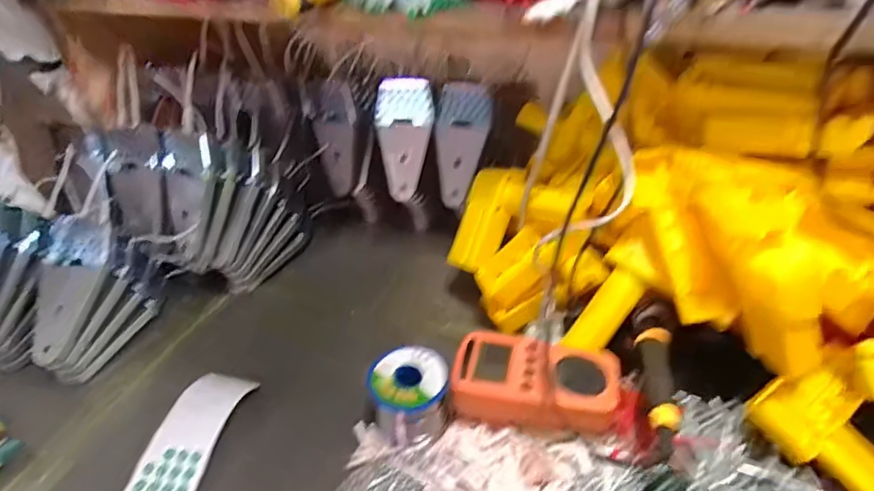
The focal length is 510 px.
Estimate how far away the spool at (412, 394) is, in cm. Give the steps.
Edge pixels: (407, 345), (407, 443)
Actual size ~ 8.4 cm
Size in pixels = 443 - 345 = 98 px
Depth = focal length * actual size / size in pixels = 510 * 8.4 / 98 = 43.7 cm
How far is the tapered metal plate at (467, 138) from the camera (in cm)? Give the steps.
Edge pixels: (469, 82), (449, 209)
Actual size ~ 15.3 cm
Size in pixels = sqrt((469 - 449)**2 + (209 - 82)**2) = 129 px
Depth = focal length * actual size / size in pixels = 510 * 15.3 / 129 = 60.5 cm
